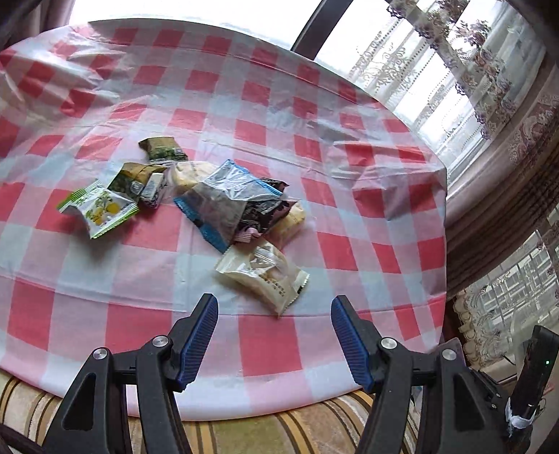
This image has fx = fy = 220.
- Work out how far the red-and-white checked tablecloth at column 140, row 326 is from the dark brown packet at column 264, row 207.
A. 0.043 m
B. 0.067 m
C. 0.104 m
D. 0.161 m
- D.
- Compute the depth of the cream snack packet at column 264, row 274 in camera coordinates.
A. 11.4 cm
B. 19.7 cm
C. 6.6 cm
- B.
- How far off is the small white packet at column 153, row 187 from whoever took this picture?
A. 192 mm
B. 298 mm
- A.
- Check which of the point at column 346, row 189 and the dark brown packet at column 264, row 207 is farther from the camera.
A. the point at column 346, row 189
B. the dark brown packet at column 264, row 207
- A.
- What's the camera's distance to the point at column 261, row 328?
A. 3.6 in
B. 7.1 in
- B.
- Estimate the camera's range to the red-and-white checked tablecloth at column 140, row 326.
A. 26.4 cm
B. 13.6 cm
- B.
